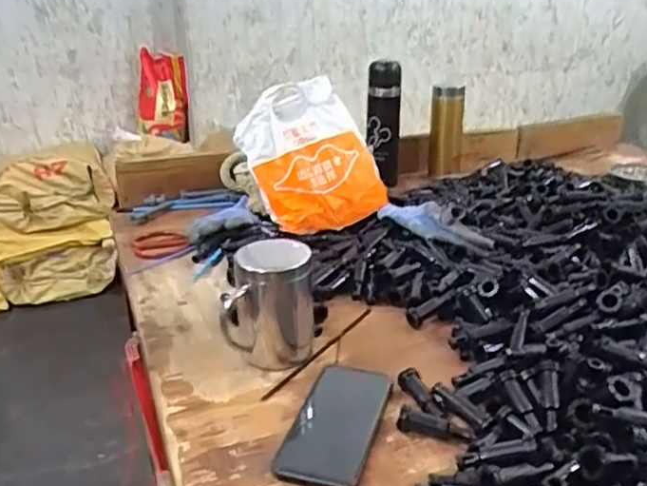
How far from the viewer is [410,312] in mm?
735

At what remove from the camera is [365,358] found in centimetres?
68.3

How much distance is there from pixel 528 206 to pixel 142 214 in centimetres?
62.1

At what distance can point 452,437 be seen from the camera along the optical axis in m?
0.558

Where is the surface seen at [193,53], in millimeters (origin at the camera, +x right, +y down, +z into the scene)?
(-494, -718, 2392)

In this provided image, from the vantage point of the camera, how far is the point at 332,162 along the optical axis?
948mm

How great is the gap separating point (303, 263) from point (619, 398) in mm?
309

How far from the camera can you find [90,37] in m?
2.511

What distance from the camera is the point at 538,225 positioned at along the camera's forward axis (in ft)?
2.991

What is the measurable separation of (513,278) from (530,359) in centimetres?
16.2

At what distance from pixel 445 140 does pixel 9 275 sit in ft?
5.355

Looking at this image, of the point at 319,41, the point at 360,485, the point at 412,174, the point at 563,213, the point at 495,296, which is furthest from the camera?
the point at 319,41

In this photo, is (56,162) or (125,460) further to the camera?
(56,162)

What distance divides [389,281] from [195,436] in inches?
12.80

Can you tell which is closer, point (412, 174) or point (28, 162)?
point (412, 174)

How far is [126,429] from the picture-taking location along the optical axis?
1.517 metres

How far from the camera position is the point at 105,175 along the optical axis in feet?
7.449

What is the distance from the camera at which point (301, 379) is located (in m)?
0.648

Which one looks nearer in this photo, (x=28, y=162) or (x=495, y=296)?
(x=495, y=296)

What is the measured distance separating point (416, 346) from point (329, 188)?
328 millimetres

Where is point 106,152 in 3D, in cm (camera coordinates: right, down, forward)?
(-86.0, -35.8, 250.1)

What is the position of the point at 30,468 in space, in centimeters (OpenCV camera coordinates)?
(-68.6, 52.8, 147.3)

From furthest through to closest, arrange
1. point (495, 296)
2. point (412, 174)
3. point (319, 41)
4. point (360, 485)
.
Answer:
point (319, 41), point (412, 174), point (495, 296), point (360, 485)
